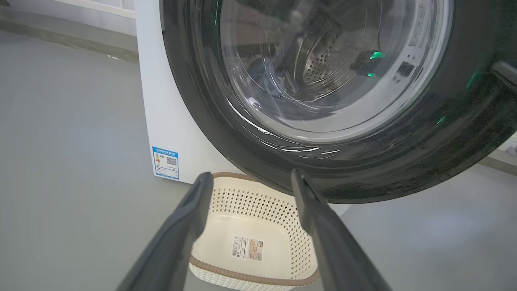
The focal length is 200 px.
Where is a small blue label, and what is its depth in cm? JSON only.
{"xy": [166, 159], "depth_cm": 49.5}
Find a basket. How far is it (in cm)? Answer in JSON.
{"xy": [253, 256], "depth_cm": 45.5}
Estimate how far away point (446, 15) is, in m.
0.279
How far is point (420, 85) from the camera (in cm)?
33.8
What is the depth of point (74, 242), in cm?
38.7
